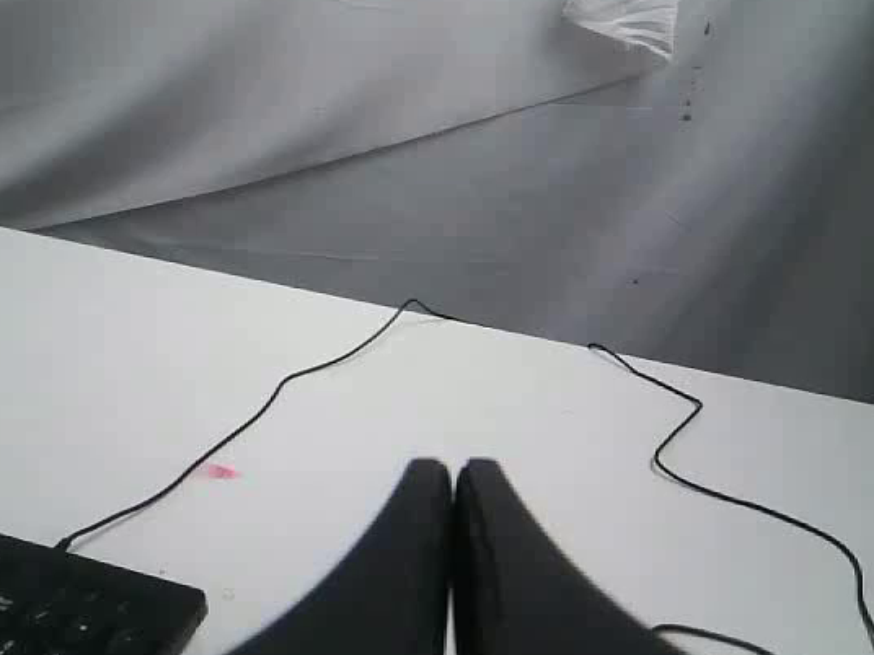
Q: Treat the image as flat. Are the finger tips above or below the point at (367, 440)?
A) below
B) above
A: A
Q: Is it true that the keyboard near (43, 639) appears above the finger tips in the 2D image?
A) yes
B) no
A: B
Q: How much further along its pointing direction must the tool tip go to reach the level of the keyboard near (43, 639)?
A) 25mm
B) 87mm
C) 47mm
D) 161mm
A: D
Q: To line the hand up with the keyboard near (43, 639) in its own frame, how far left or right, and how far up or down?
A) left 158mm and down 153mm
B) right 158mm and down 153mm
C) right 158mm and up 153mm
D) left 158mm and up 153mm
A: A
